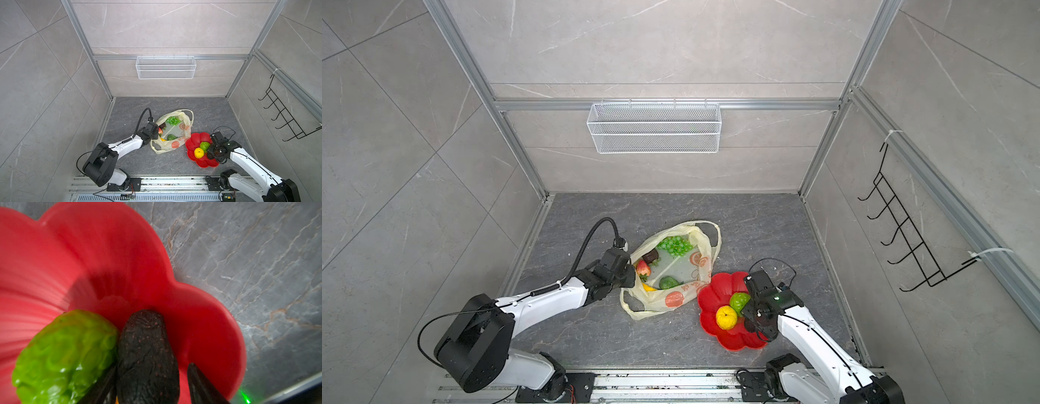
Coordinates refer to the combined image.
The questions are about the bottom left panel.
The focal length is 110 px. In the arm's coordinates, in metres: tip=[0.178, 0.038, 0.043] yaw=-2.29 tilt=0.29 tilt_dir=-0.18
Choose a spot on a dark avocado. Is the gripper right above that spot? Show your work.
Dark avocado: at (148, 355)
Where the gripper would land: (152, 367)
Offset right in the image ≈ -0.001 m
Offset up in the image ≈ 0.019 m
Image right, in the arm's axes = (cos(yaw), sin(yaw)) = (cos(-2.29), sin(-2.29)) = (-0.659, -0.752)
Image up, in the arm's axes = (-sin(yaw), cos(yaw)) = (0.752, -0.659)
Move = offset right * image right + offset up * image up = -0.001 * (-0.659, -0.752) + 0.019 * (0.752, -0.659) = (0.015, -0.012) m
Target = tip + move = (0.178, 0.038) + (0.015, -0.012) = (0.193, 0.026) m
Distance to move = sqrt(0.015^2 + (-0.012)^2) = 0.019 m
Lined up (within 0.02 m)? 0.019 < 0.02, so yes
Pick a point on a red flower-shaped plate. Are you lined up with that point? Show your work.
Red flower-shaped plate: at (104, 254)
Where the gripper would land: (152, 367)
Offset right in the image ≈ -0.038 m
Offset up in the image ≈ 0.085 m
Image right, in the arm's axes = (cos(yaw), sin(yaw)) = (cos(-2.29), sin(-2.29)) = (-0.659, -0.752)
Image up, in the arm's axes = (-sin(yaw), cos(yaw)) = (0.752, -0.659)
Move = offset right * image right + offset up * image up = -0.038 * (-0.659, -0.752) + 0.085 * (0.752, -0.659) = (0.089, -0.027) m
Target = tip + move = (0.178, 0.038) + (0.089, -0.027) = (0.267, 0.011) m
Distance to move = sqrt(0.089^2 + (-0.027)^2) = 0.093 m
Lined up (within 0.02 m)? 0.093 >= 0.02, so no
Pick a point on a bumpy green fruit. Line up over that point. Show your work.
Bumpy green fruit: at (66, 355)
Where the gripper would land: (152, 367)
Offset right in the image ≈ -0.052 m
Offset up in the image ≈ 0.023 m
Image right, in the arm's axes = (cos(yaw), sin(yaw)) = (cos(-2.29), sin(-2.29)) = (-0.659, -0.752)
Image up, in the arm's axes = (-sin(yaw), cos(yaw)) = (0.752, -0.659)
Move = offset right * image right + offset up * image up = -0.052 * (-0.659, -0.752) + 0.023 * (0.752, -0.659) = (0.052, 0.024) m
Target = tip + move = (0.178, 0.038) + (0.052, 0.024) = (0.230, 0.062) m
Distance to move = sqrt(0.052^2 + 0.024^2) = 0.057 m
Lined up before moving (within 0.02 m)? 0.057 >= 0.02, so no
